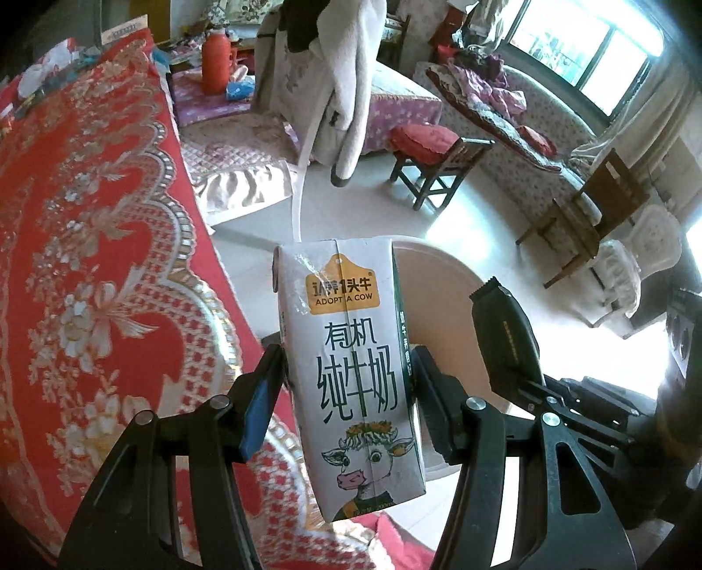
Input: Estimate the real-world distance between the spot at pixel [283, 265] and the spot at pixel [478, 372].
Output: 32.8 cm.
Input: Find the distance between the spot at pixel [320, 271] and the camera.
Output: 9.8 cm.
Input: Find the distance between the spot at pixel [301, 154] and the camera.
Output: 68.7 cm.
